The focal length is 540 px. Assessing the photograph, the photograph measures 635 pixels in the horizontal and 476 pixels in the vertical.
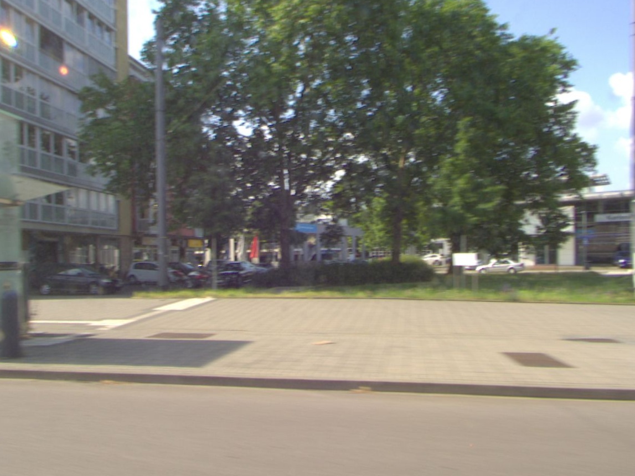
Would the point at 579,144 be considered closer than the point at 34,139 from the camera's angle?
No

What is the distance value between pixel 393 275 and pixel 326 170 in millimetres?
8978

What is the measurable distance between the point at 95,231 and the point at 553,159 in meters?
31.4

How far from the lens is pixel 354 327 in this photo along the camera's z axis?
480 inches

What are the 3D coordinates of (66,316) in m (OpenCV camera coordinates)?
(-6.88, 2.05, 14.24)

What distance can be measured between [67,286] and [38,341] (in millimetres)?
16440

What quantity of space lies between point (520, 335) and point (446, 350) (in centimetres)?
288

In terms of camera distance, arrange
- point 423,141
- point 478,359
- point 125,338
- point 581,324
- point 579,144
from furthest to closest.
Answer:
1. point 579,144
2. point 423,141
3. point 581,324
4. point 125,338
5. point 478,359

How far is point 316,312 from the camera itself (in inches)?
574

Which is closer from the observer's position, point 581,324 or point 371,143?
point 581,324

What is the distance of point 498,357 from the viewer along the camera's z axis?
836 cm

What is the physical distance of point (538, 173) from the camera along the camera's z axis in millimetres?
34535

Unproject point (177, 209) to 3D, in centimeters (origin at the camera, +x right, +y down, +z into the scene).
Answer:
(-555, -109, 2106)

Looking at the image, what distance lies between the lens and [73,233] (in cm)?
3229

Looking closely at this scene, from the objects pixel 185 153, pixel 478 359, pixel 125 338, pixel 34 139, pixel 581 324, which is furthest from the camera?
pixel 34 139

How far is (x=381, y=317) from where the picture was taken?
44.9 feet

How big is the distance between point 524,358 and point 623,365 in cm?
125

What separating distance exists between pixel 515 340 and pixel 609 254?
57119 mm

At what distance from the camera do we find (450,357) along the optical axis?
8.36 metres

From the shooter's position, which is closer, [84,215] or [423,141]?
[84,215]

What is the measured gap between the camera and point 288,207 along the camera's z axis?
33217mm

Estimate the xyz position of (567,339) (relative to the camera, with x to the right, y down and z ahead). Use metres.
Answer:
(4.70, 1.87, 10.74)

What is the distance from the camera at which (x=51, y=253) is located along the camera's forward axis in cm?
3213
